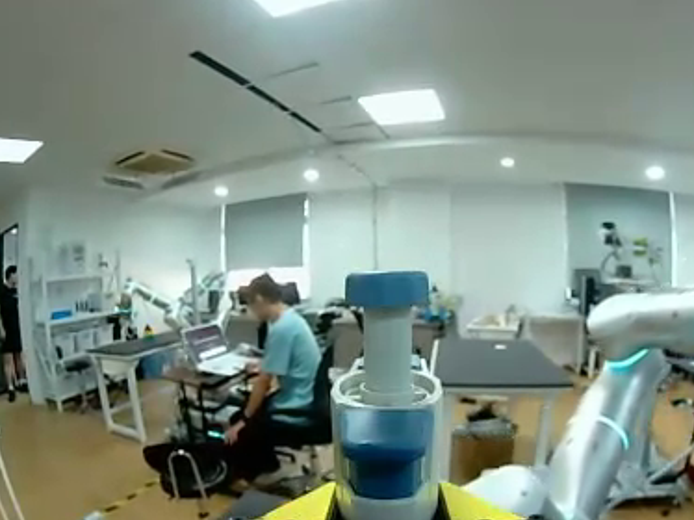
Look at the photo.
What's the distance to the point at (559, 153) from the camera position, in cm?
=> Approx. 362.5cm.
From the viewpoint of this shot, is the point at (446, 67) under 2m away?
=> No.
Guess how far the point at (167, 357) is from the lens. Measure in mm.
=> Approx. 4819mm.
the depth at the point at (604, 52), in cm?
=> Approx. 179.2cm.
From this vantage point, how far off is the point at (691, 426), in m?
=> Approx. 2.241m.
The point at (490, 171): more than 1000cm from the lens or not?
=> No.
